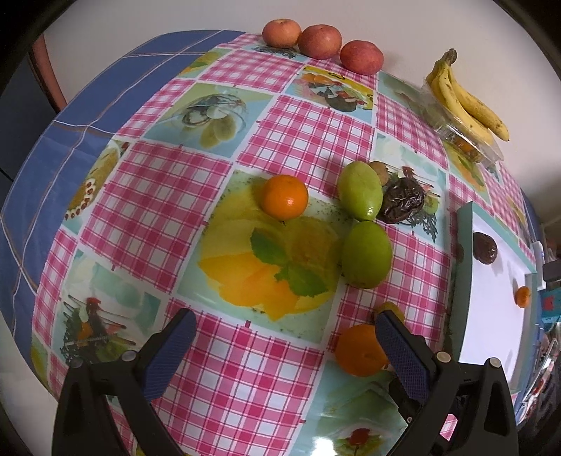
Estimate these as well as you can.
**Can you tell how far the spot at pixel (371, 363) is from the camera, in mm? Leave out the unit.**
115

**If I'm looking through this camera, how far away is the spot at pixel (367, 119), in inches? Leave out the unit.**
8

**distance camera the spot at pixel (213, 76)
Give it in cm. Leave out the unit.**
21

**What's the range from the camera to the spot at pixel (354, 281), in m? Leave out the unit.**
0.14

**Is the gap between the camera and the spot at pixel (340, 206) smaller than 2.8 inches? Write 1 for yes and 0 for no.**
0

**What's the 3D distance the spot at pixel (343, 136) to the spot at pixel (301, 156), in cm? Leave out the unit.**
6

